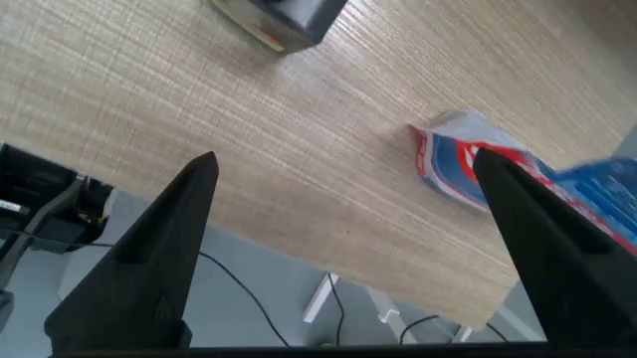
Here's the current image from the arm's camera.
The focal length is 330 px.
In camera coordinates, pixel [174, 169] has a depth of 21.0 centimeters.
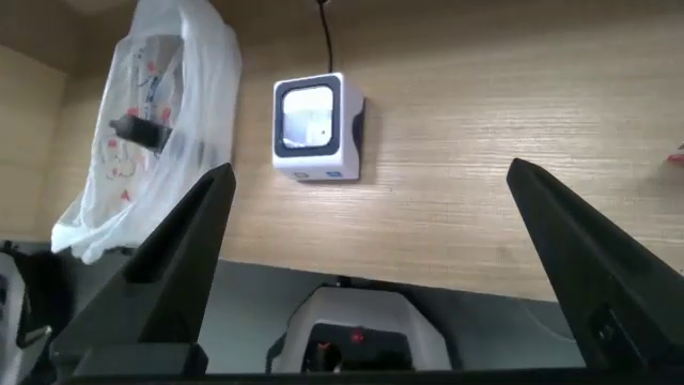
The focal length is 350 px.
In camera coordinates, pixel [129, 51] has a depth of 50.4 centimeters.
